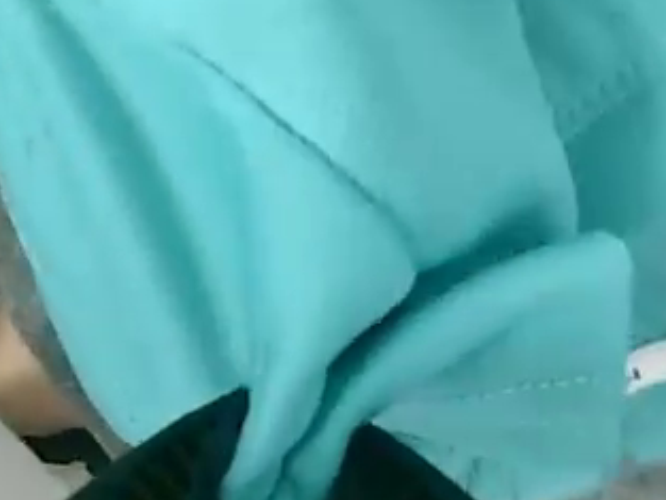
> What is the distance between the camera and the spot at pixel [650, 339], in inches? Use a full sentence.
In camera coordinates, the spot at pixel [650, 339] has a depth of 6.6 in.
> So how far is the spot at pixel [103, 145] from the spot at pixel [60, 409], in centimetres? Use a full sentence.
Measured point to point, the spot at pixel [103, 145] and the spot at pixel [60, 409] are 8.8 cm apart.
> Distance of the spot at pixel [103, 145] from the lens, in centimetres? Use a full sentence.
The camera sees the spot at pixel [103, 145] at a depth of 14.6 cm.
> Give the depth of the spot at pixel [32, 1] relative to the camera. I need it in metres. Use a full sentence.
From the viewpoint of this photo, the spot at pixel [32, 1] is 0.146 m away.
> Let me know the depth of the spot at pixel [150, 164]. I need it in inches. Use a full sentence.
The camera sees the spot at pixel [150, 164] at a depth of 5.8 in.
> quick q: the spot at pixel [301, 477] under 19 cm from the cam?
Yes
